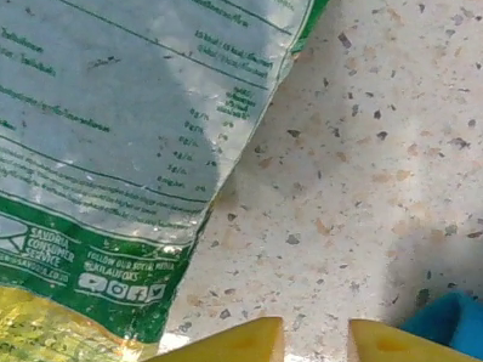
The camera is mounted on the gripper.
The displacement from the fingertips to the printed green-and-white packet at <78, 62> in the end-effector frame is 4 centimeters left, 5 centimeters up and 0 centimeters forward.
